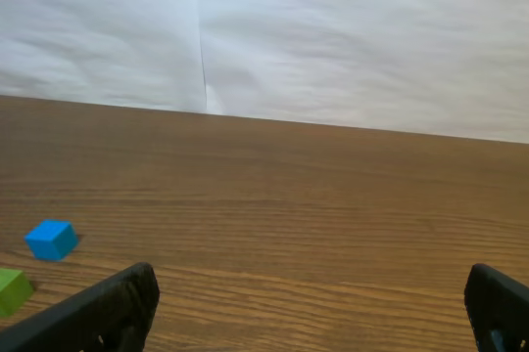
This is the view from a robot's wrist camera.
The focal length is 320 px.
The gap between the jaw tips and the blue cube seen at (51,240) is about 31.2 cm.
Moving straight along its axis, the tool tip reaches the level of the small green cube seen at (14,285) after 10.7 cm.
The left/right gap between the gripper fingers and the small green cube seen at (14,285) measures 23.9 cm left.
